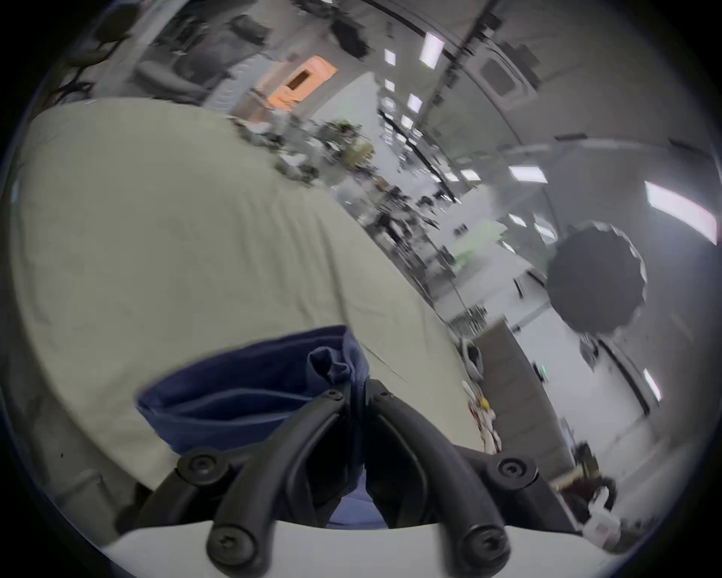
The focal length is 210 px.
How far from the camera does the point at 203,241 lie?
0.26 metres

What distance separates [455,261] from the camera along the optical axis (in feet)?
12.88

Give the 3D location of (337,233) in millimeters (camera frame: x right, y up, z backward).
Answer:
(-83, 201, -743)

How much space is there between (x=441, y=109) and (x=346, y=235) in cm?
835.9

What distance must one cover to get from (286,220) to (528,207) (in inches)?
325.20

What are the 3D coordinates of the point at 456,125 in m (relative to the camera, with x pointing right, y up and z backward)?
(3.478, 5.995, -5.778)

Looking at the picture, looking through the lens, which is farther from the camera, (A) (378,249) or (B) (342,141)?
(B) (342,141)

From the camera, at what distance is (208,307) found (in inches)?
8.66

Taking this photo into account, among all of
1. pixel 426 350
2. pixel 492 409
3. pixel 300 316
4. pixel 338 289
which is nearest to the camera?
pixel 300 316

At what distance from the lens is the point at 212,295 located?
0.23 m

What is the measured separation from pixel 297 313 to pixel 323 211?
0.55 meters

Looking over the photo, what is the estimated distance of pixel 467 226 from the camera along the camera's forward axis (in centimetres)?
573.0

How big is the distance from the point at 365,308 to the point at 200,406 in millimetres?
463

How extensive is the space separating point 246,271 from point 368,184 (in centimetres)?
769.0

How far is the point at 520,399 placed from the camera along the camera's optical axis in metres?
0.83

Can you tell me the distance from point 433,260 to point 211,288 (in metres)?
5.25

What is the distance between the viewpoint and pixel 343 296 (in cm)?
50.7

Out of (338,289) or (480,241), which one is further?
(480,241)

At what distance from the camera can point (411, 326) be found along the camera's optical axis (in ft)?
2.59

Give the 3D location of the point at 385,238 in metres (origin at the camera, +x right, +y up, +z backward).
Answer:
(0.421, 0.899, -3.634)

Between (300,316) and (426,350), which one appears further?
(426,350)

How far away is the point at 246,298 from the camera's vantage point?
0.28 m

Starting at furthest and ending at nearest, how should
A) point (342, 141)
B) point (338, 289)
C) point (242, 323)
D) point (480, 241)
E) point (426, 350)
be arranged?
point (342, 141) → point (480, 241) → point (426, 350) → point (338, 289) → point (242, 323)
